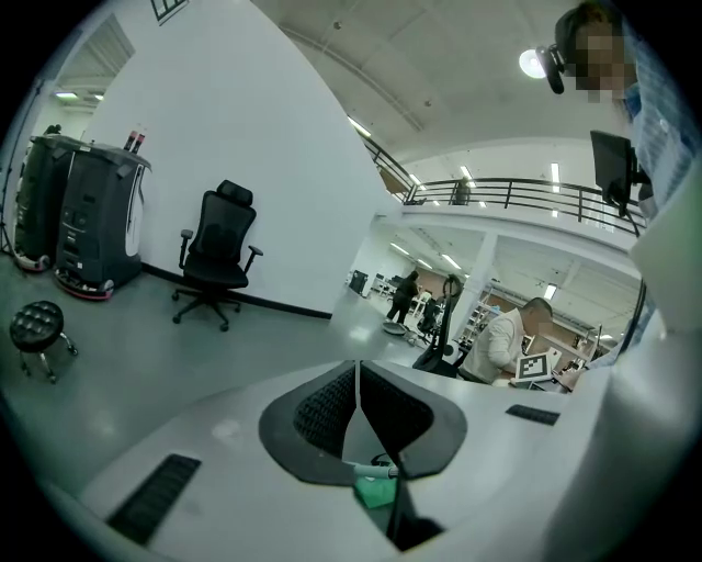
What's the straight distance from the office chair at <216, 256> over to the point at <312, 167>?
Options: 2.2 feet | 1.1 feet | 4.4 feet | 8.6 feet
4.4 feet
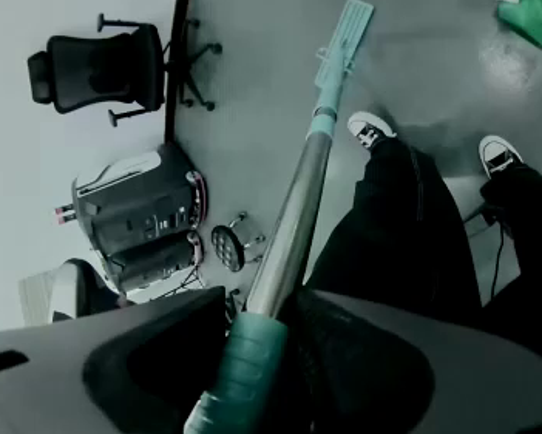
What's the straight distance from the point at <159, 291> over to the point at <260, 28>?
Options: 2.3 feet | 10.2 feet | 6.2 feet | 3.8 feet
10.2 feet
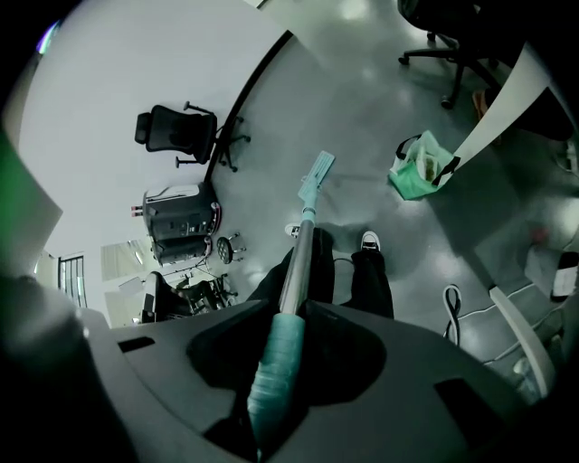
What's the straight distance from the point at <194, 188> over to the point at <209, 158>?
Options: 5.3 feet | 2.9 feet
2.9 feet
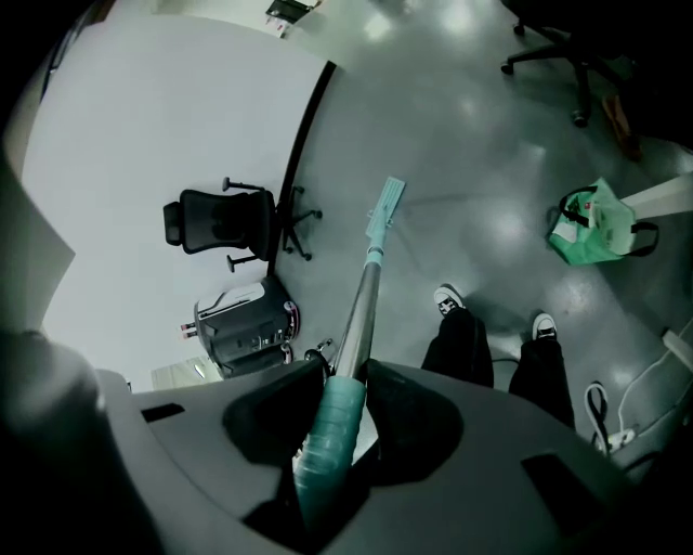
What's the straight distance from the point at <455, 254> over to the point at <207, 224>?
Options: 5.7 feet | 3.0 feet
5.7 feet
